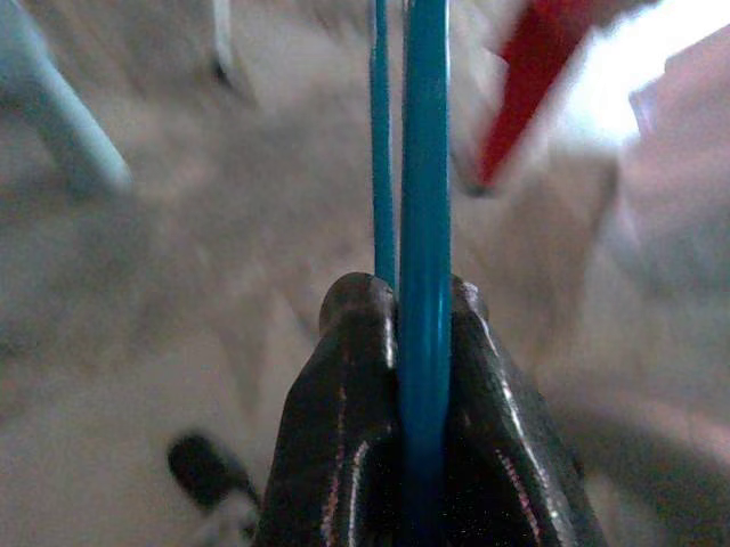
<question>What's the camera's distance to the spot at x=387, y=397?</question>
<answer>Roughly 61mm</answer>
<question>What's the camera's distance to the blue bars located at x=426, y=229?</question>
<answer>Roughly 66mm</answer>
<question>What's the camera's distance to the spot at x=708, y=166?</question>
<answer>Roughly 794mm</answer>
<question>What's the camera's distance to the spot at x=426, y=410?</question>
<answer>Roughly 61mm</answer>
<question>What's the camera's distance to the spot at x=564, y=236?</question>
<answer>Roughly 913mm</answer>
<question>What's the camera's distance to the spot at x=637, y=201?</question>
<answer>Roughly 926mm</answer>
